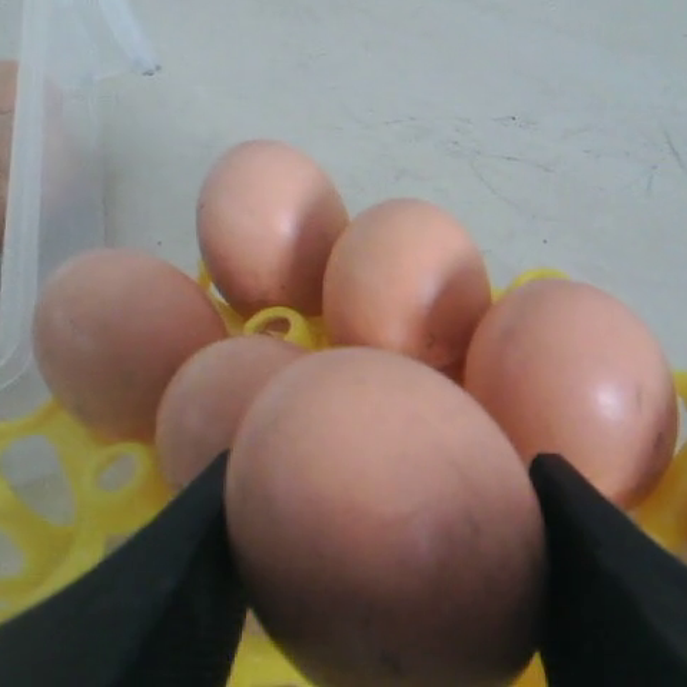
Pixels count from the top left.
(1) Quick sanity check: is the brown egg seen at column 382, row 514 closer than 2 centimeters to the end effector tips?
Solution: no
